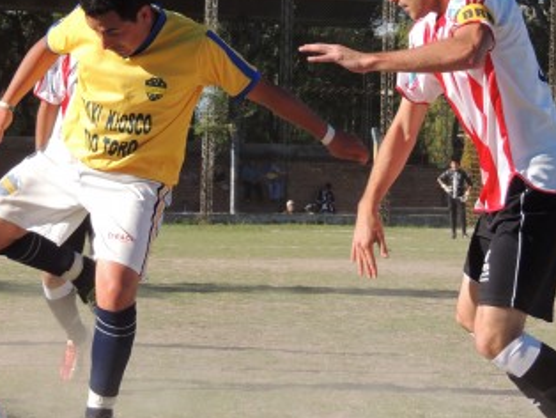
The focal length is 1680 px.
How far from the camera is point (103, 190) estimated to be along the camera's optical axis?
7023mm

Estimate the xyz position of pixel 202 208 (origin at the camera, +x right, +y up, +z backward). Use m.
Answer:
(-1.63, 0.02, -36.37)

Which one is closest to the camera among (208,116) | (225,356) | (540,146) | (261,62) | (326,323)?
(540,146)

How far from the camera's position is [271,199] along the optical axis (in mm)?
43133

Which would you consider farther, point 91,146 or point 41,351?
point 41,351

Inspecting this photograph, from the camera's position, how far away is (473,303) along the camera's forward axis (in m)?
6.39

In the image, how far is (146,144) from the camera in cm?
702

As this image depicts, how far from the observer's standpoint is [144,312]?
43.1 feet

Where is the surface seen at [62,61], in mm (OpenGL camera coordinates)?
(-1246, 856, -9674)

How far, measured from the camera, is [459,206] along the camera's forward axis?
106 feet

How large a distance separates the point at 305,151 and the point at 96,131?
37.1 meters

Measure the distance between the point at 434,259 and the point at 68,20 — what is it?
53.5ft

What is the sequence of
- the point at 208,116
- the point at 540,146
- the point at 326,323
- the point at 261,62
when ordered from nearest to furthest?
1. the point at 540,146
2. the point at 326,323
3. the point at 208,116
4. the point at 261,62

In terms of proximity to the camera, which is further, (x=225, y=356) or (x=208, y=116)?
(x=208, y=116)

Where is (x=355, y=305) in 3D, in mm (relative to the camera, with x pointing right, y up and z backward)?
(665, -834, -14652)

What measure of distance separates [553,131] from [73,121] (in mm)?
2241

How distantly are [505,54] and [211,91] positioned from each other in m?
31.0

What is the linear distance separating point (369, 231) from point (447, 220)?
33828 millimetres

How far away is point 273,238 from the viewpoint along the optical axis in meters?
29.3

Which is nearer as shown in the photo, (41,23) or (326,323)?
(326,323)

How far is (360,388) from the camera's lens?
29.2ft

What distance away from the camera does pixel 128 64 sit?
6.94 meters

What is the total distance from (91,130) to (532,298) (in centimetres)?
208
